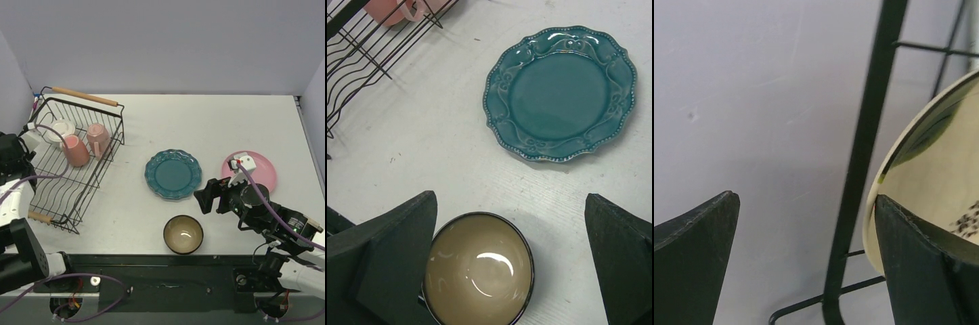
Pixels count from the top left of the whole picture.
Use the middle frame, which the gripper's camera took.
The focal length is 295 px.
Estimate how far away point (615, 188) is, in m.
0.351
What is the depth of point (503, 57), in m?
0.425
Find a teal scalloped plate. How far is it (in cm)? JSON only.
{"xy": [560, 91], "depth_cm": 40.2}
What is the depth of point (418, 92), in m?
0.480
